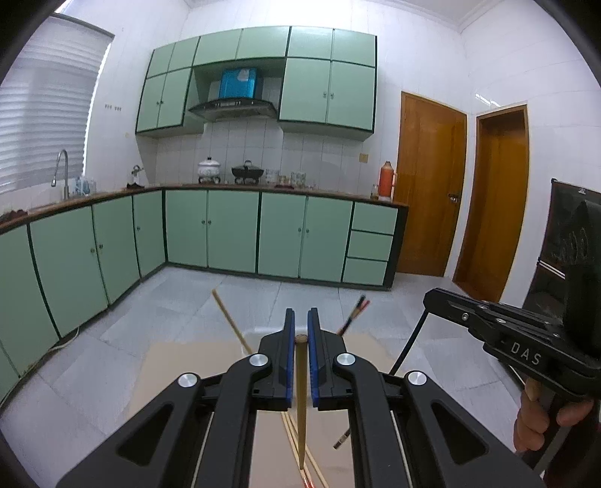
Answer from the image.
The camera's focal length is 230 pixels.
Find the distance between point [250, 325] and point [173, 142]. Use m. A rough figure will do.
About 2.19 m apart.
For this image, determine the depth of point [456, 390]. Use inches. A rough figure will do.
About 34 in.
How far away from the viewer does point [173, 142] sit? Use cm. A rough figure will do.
Its depth is about 211 cm.
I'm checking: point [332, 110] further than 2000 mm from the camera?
no
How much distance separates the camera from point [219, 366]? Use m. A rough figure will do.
I'd estimate 0.42 m.
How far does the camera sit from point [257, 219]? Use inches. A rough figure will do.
It's about 71 in away.
